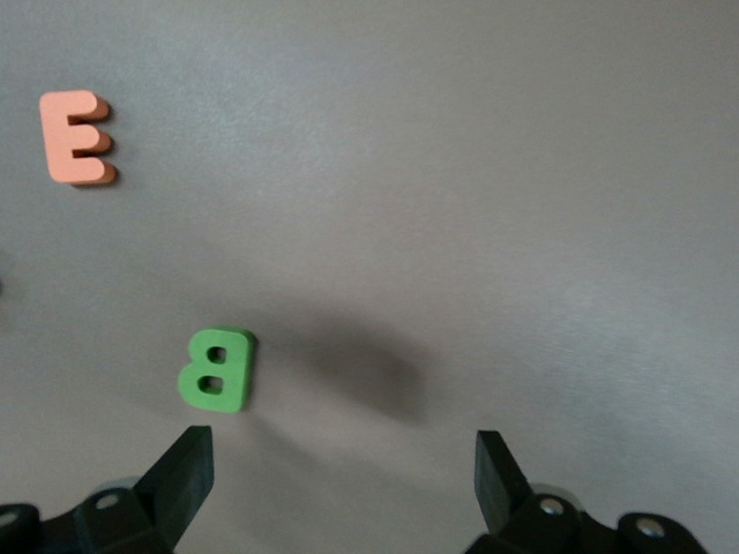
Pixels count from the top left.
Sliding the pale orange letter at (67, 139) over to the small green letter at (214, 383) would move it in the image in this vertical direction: down.
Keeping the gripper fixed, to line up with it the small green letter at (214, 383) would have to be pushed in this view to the right.
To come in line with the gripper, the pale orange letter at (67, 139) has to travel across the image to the right.
